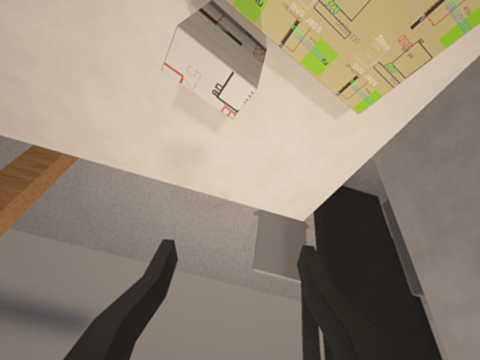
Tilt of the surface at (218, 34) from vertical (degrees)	0
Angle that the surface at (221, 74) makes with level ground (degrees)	0
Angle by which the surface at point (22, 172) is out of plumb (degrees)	0
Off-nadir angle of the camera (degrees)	50
